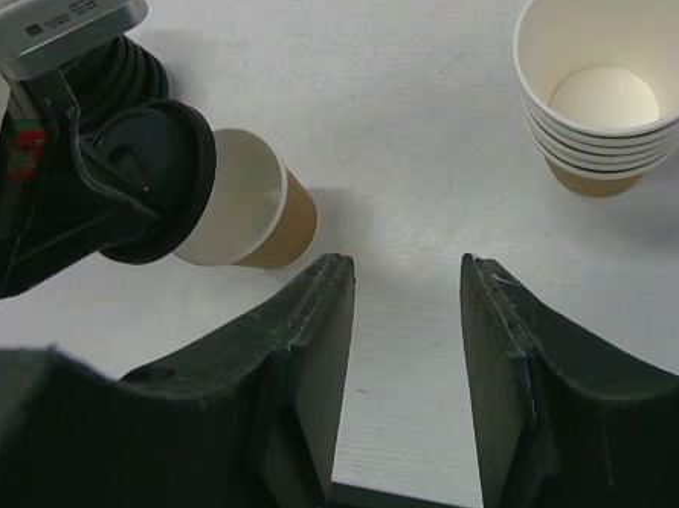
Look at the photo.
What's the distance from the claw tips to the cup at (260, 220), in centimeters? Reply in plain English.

From the end effector fingertips to the cup at (260, 220) it is 24.2 cm.

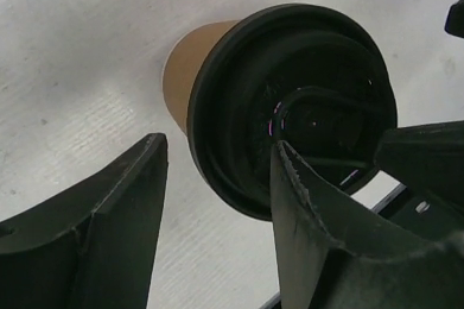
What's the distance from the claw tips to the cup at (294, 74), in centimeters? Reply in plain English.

From the end effector fingertips to the cup at (294, 74) it is 4.2 cm.

